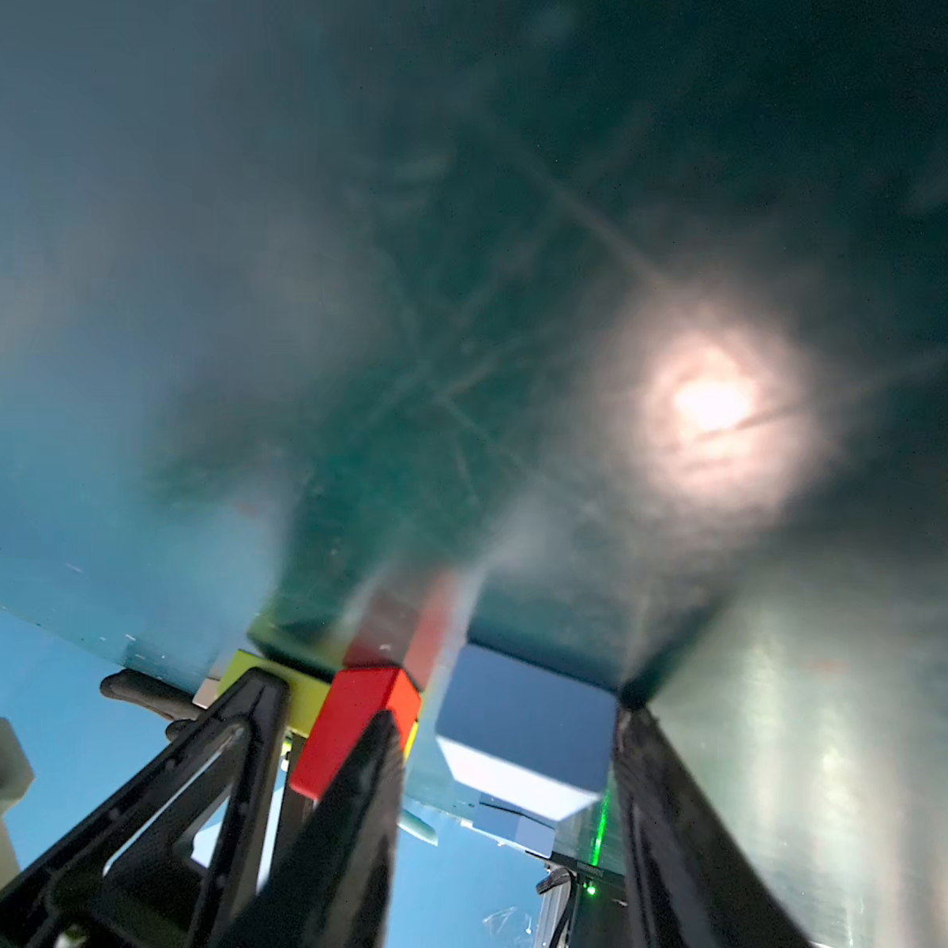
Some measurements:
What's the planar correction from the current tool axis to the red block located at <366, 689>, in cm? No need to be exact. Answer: left: 4 centimeters, down: 2 centimeters
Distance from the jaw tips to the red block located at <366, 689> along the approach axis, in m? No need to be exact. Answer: approximately 0.03 meters
